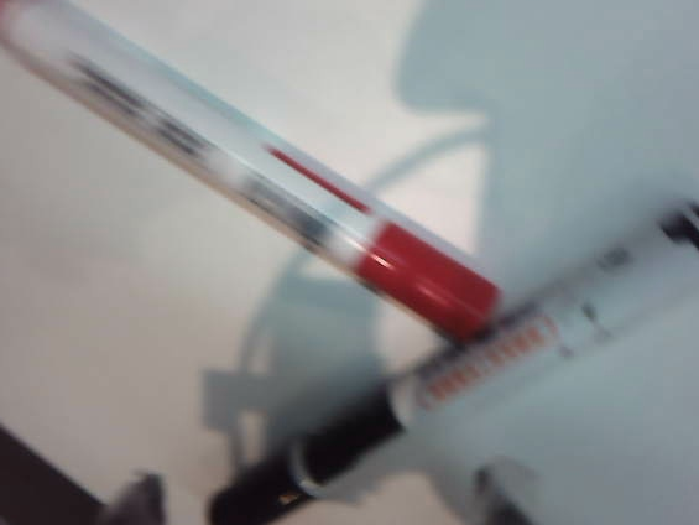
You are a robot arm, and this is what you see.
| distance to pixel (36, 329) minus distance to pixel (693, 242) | 0.066 meters |
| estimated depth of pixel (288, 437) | 0.155 meters |
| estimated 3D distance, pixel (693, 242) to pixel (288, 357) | 0.097 meters |
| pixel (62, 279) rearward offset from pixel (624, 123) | 0.049 meters |
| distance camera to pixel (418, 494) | 0.148 meters |
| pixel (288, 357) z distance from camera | 0.149 meters |
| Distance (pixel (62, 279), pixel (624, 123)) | 0.150 meters |
